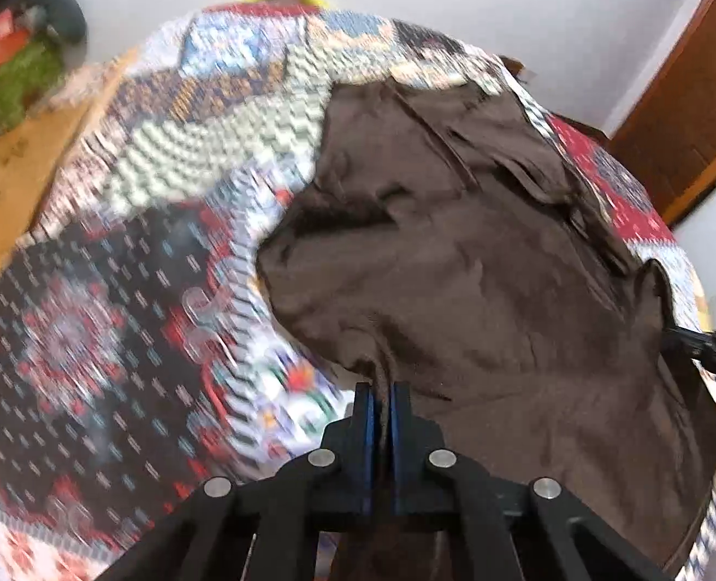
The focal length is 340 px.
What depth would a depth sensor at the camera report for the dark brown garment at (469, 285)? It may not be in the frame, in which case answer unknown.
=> Around 18.3 centimetres
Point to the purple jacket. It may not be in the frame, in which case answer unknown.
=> unknown
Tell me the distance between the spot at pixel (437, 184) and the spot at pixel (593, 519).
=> Around 22.2 centimetres
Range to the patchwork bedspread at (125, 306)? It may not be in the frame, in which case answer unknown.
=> Around 18.6 centimetres
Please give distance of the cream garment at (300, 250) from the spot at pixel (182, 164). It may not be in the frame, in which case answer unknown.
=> unknown
